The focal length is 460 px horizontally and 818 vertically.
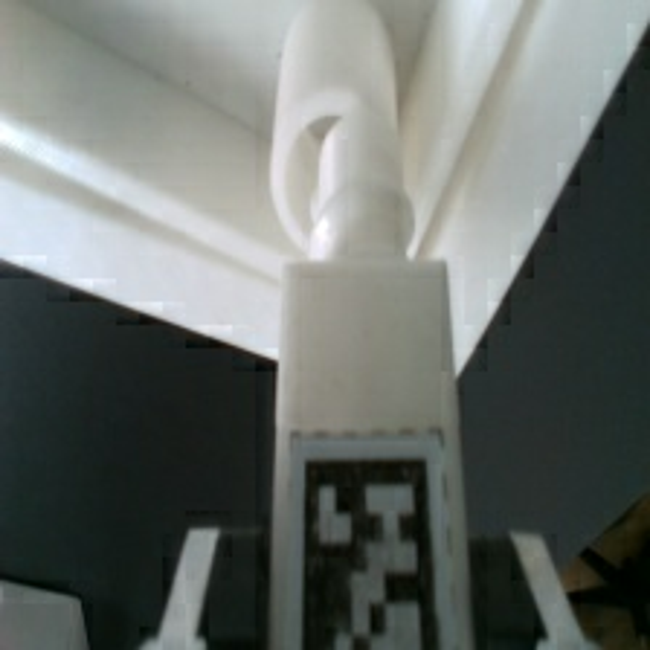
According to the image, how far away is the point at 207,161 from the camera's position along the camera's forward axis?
12.9cm

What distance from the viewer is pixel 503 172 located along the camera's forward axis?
116mm

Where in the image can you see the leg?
[369,378]

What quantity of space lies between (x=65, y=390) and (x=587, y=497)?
0.859 feet

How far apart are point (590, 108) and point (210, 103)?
0.335 ft

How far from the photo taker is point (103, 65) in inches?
5.07

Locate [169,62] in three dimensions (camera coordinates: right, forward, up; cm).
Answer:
(-4.6, 13.4, 4.2)

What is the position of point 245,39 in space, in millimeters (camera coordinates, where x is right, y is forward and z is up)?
(-24, 130, 45)

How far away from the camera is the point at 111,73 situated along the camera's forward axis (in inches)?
5.07

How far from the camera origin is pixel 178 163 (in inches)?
4.92

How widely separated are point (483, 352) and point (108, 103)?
14.7 cm

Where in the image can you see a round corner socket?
(343, 132)

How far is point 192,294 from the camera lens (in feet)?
0.45

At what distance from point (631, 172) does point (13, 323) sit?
23.4 cm

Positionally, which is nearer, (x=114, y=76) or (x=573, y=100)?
(x=573, y=100)

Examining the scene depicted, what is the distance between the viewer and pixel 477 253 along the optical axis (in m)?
0.13

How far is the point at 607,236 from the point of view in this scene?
162mm

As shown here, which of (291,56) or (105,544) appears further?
(105,544)

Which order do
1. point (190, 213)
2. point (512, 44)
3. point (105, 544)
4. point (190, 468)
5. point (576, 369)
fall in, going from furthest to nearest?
point (105, 544), point (190, 468), point (576, 369), point (190, 213), point (512, 44)
